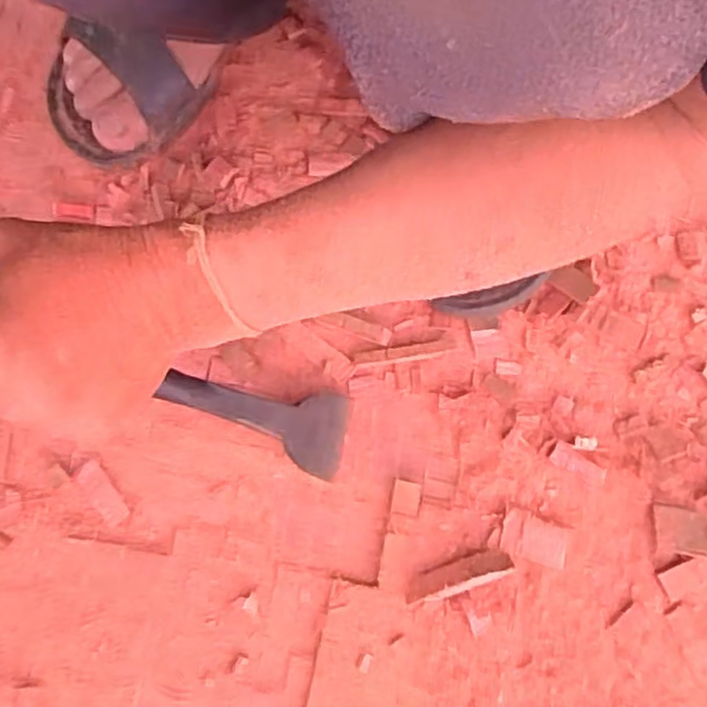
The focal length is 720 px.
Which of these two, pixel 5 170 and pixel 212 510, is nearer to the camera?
pixel 212 510

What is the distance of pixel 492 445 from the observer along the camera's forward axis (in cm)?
44.6

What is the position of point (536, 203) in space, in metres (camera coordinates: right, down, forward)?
(0.064, -0.053, 0.253)

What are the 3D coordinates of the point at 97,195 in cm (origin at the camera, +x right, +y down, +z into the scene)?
(-17.5, -10.8, 49.0)

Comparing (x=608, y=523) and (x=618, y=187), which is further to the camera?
(x=608, y=523)

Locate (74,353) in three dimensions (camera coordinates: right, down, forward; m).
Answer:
(-0.109, 0.000, 0.281)

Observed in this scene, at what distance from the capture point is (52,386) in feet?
0.915

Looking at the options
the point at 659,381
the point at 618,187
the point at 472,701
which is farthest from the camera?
the point at 659,381

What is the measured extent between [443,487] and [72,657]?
0.801ft

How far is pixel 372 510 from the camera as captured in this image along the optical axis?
17.55 inches

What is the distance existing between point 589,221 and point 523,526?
0.233 m

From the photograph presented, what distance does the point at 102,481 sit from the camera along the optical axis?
0.451 metres

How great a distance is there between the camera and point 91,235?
0.288m

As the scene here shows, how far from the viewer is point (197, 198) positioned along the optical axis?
19.14 inches

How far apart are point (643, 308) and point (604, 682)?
232 mm

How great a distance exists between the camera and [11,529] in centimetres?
44.6

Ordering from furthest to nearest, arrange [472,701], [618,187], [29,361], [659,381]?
[659,381] > [472,701] > [29,361] > [618,187]

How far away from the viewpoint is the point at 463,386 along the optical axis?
1.508 feet

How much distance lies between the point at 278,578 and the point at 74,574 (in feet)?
0.411

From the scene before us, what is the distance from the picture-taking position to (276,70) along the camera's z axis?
512 mm

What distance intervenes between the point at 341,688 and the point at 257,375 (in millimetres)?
195

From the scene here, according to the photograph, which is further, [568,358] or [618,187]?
[568,358]

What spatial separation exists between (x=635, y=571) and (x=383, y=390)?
18.5 centimetres
